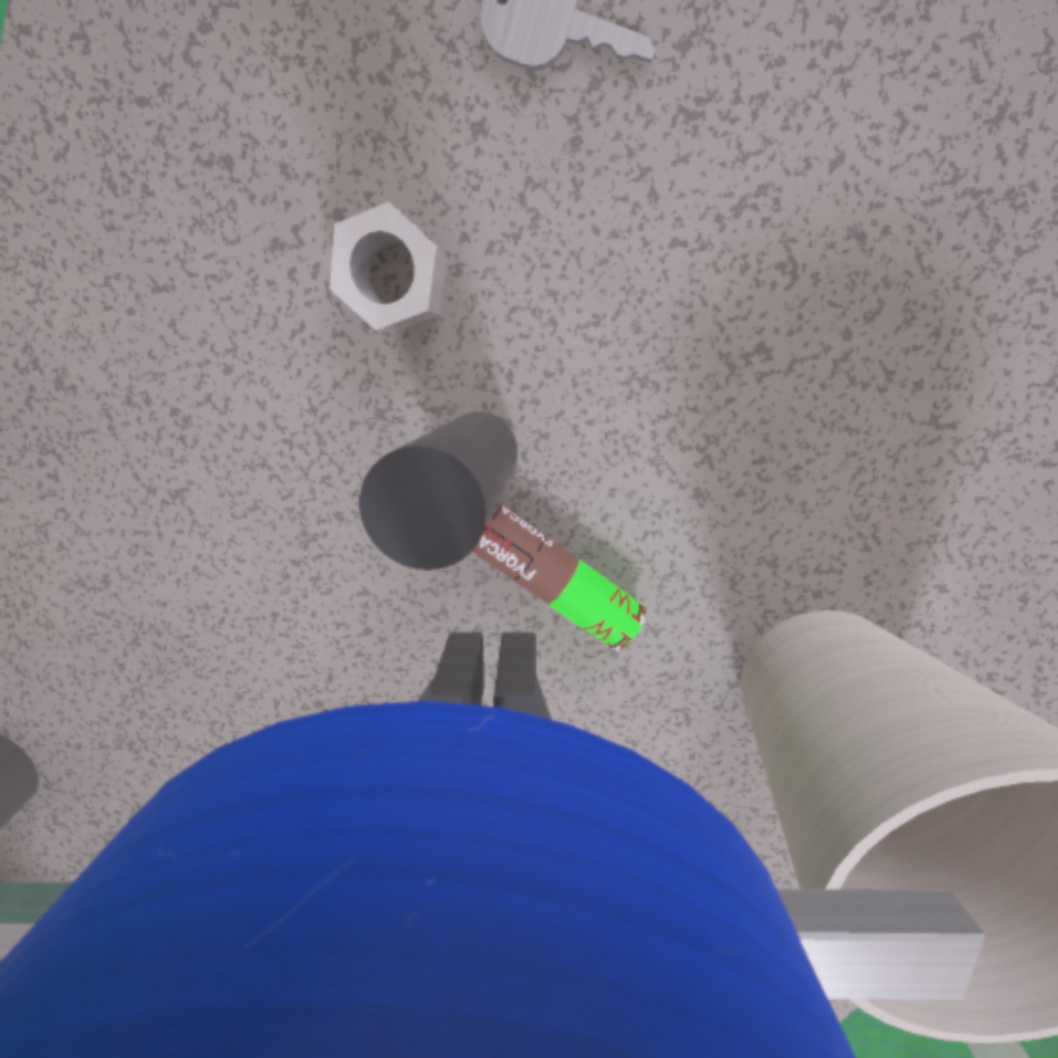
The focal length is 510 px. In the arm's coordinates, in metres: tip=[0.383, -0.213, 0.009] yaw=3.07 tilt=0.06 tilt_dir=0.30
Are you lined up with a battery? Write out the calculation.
Battery: pixel (560, 579)
Spot straight below the gripper: (517, 560)
Error right in the image ≈ 0.016 m
Error up in the image ≈ -0.007 m
Image right, in the arm's axes = (cos(yaw), sin(yaw)) = (cos(3.07), sin(3.07)) = (-0.997, 0.072)
Image up, in the arm's axes = (-sin(yaw), cos(yaw)) = (-0.072, -0.997)
Move = error right * image right + error up * image up = 0.016 * (-0.997, 0.072) + (-0.007) * (-0.072, -0.997) = (-0.015, 0.008) m
New position = tip + move = (0.383, -0.213) + (-0.015, 0.008) = (0.368, -0.205) m
Length of the move = sqrt((-0.015)^2 + 0.008^2) = 0.017 m
Lined up (within 0.02 m)? 0.017 < 0.02, so yes
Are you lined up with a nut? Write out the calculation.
Nut: pixel (359, 257)
Spot straight below the gripper: (517, 560)
Error right in the image ≈ -0.052 m
Error up in the image ≈ 0.100 m
Image right, in the arm's axes = (cos(yaw), sin(yaw)) = (cos(3.07), sin(3.07)) = (-0.997, 0.072)
Image up, in the arm's axes = (-sin(yaw), cos(yaw)) = (-0.072, -0.997)
Move = error right * image right + error up * image up = -0.052 * (-0.997, 0.072) + 0.100 * (-0.072, -0.997) = (0.045, -0.103) m
New position = tip + move = (0.383, -0.213) + (0.045, -0.103) = (0.428, -0.316) m
Length of the move = sqrt(0.045^2 + (-0.103)^2) = 0.112 m
Lined up (within 0.02 m)? 0.112 >= 0.02, so no
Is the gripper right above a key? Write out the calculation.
Key: pixel (550, 31)
Spot straight below the gripper: (517, 560)
Error right in the image ≈ 0.010 m
Error up in the image ≈ 0.160 m
Image right, in the arm's axes = (cos(yaw), sin(yaw)) = (cos(3.07), sin(3.07)) = (-0.997, 0.072)
Image up, in the arm's axes = (-sin(yaw), cos(yaw)) = (-0.072, -0.997)
Move = error right * image right + error up * image up = 0.010 * (-0.997, 0.072) + 0.160 * (-0.072, -0.997) = (-0.021, -0.159) m
New position = tip + move = (0.383, -0.213) + (-0.021, -0.159) = (0.362, -0.372) m
Length of the move = sqrt((-0.021)^2 + (-0.159)^2) = 0.160 m
Lined up (within 0.02 m)? 0.160 >= 0.02, so no
